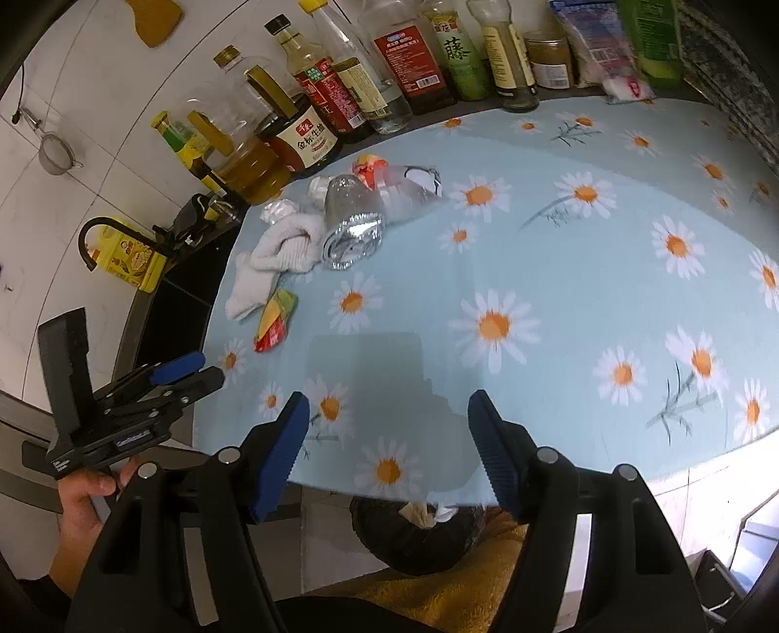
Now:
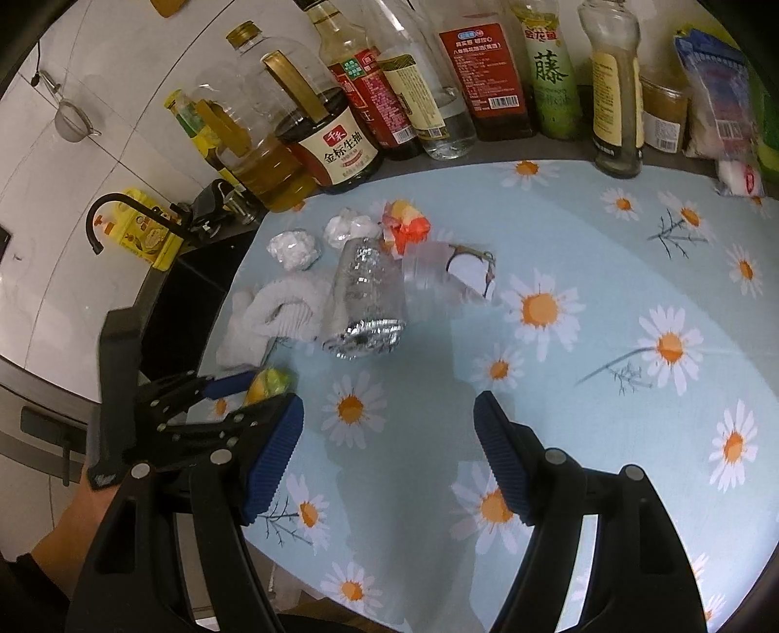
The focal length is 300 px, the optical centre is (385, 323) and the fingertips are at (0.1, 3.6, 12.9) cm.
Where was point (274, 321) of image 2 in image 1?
[278, 255]
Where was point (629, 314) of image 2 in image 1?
[546, 182]
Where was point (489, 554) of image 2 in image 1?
[502, 370]
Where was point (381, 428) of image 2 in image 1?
[381, 304]
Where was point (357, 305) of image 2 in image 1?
[344, 211]
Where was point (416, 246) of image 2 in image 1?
[380, 172]
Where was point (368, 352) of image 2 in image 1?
[358, 253]
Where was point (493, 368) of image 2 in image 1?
[455, 236]
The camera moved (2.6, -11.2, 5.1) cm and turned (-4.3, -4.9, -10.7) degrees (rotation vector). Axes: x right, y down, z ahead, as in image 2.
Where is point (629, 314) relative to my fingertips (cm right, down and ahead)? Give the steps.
Match in image 1: (546, 182)
Lens distortion: too large to triangulate
Estimated depth ≈ 15.6 cm
Right of the camera ≈ 16.8 cm
Down from the camera ≈ -0.6 cm
From the fingertips = (right, down, depth) - fingertips = (16.8, -0.6, 15.6) - (0.1, 3.6, 12.9) = (16.7, -4.2, 2.7) cm
Would closing now pinch that exact spot? no
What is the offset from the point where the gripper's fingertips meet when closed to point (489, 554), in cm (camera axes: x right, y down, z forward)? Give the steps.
Match in image 1: (502, 370)
Lens distortion: too large to triangulate
Estimated depth ≈ 13.9 cm
Right of the camera ≈ 6.5 cm
Down from the camera ≈ 14.7 cm
From the fingertips = (right, down, depth) - fingertips = (6.5, 14.7, 13.9) - (0.1, 3.6, 12.9) = (6.4, 11.1, 1.0) cm
Would closing now pinch that exact spot? no
